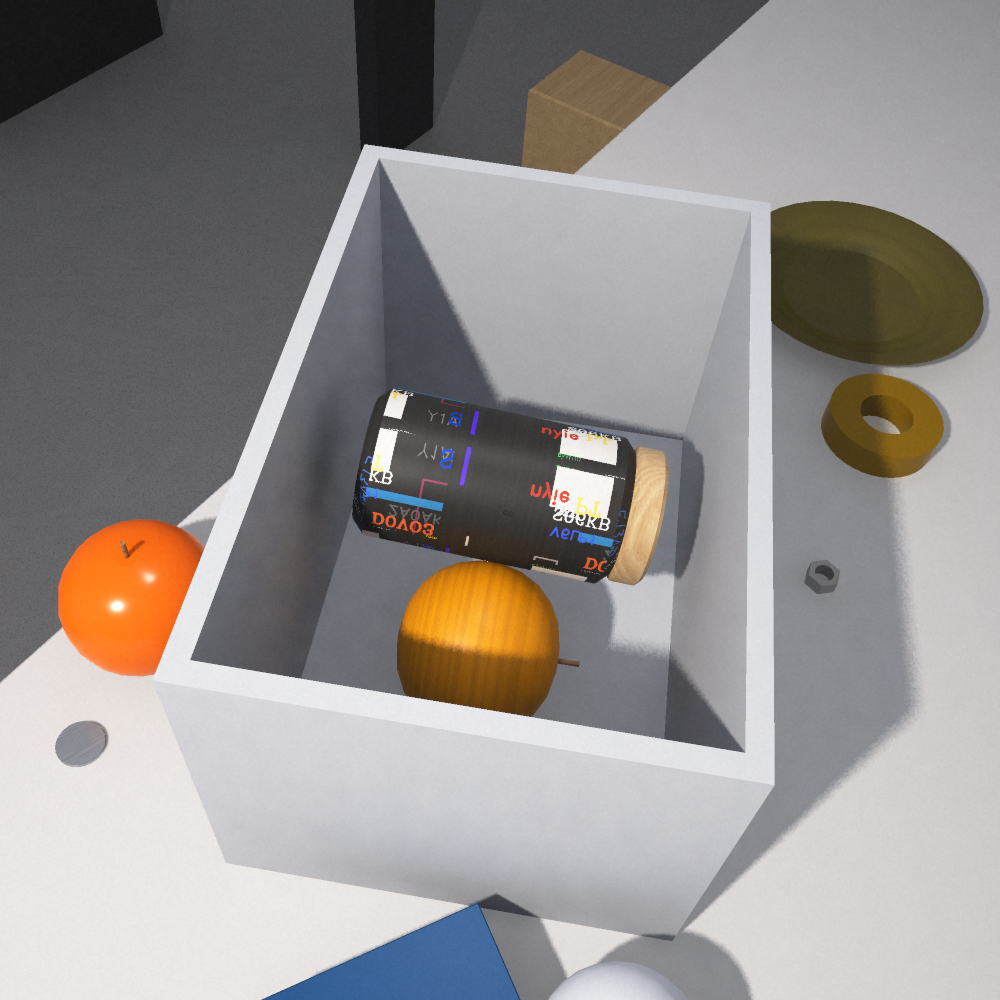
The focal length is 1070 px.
[request] what depth is the jar at (509, 488) at
In centimeters, please. Round it. Tell me briefly.
[reply] The depth is 47 cm.
[request] please estimate depth for the coin at (80, 744)
In centimeters, please. Round it. Tell me briefly.
[reply] Its depth is about 51 cm.
[request] Estimate depth: the spot at (580, 809). In centimeters, please. Round it. Tell me briefly.
[reply] The depth is 37 cm.
[request] What distance is the spot at (59, 135) from the camera at? In centimeters, please. Round it. Tell me briefly.
[reply] The camera is 215 cm from the spot at (59, 135).
[request] How far are the plate at (869, 284) and the jar at (509, 488) from each other? In centimeters, please. Round it. Tell me briefly.
[reply] My estimate is 40 cm.
[request] Let me know the depth of the plate at (869, 284). In centimeters, please. Round it. Tell me briefly.
[reply] 74 cm from the camera.
